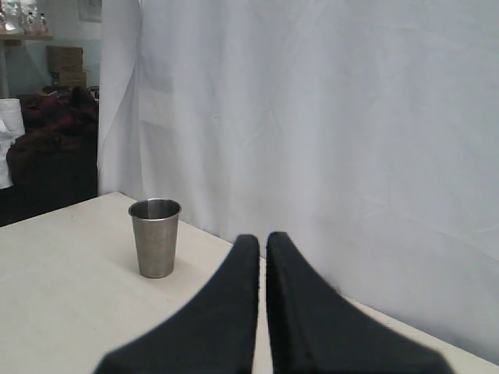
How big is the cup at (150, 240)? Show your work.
Actual size ≈ 13.9 cm
Edge pixels: (146, 276), (156, 198)
Size in the image = √((156 − 146)² + (276 − 198)²) = 79 px
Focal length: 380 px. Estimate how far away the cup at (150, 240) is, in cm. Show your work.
Distance = focal length × actual size / size in the image = 380 × 13.9 / 79 = 66.9 cm
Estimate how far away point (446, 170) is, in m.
0.548
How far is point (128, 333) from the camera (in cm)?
56.0
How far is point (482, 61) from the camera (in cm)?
49.5
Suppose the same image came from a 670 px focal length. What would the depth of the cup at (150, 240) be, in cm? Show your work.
Distance = focal length × actual size / size in the image = 670 × 13.9 / 79 = 117.9 cm
